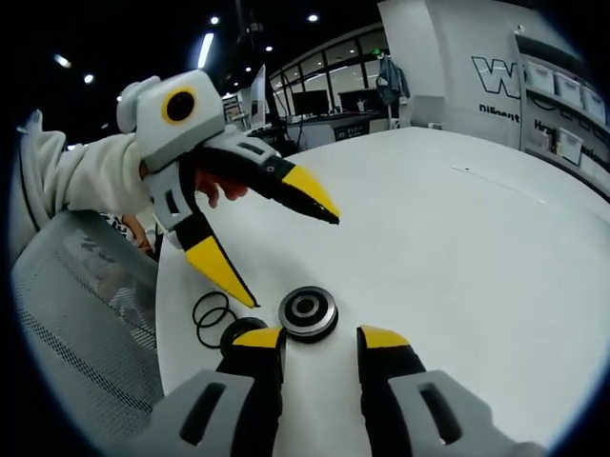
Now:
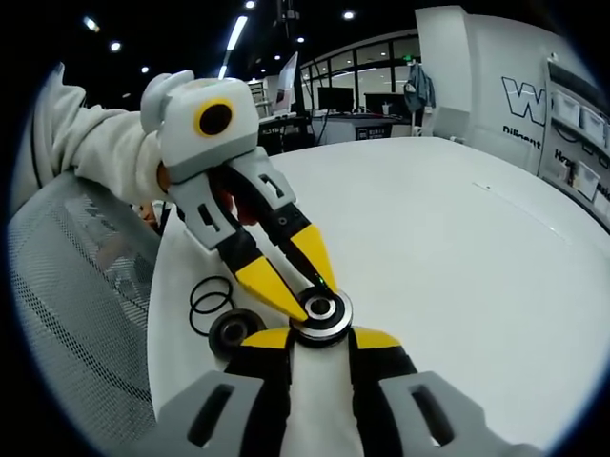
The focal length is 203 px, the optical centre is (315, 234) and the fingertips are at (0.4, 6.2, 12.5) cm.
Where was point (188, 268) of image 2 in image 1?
[187, 288]
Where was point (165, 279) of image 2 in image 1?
[167, 299]
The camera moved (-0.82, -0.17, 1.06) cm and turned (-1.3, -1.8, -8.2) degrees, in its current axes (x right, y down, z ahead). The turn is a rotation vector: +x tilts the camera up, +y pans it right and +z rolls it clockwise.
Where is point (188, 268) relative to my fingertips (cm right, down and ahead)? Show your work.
Match in image 1: (187, 288)
Lens distortion: too large to triangulate
Estimated depth: about 19.0 cm
Right of the camera: about -14.1 cm
Down from the camera: about 3.8 cm
From the fingertips = (right, down, depth) - fingertips = (-14.1, 3.8, 19.0) - (0.4, 6.2, 12.5) = (-14.5, -2.4, 6.5) cm
Is that point where the fingertips would close? no
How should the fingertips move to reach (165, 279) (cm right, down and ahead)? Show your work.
Match in image 1: (167, 299)
Lens distortion: too large to triangulate
Estimated depth: about 17.7 cm
Right of the camera: about -16.8 cm
Down from the camera: about 5.1 cm
From the fingertips = (right, down, depth) - fingertips = (-16.8, 5.1, 17.7) - (0.4, 6.2, 12.5) = (-17.2, -1.1, 5.2) cm
Is that point where the fingertips would close? no
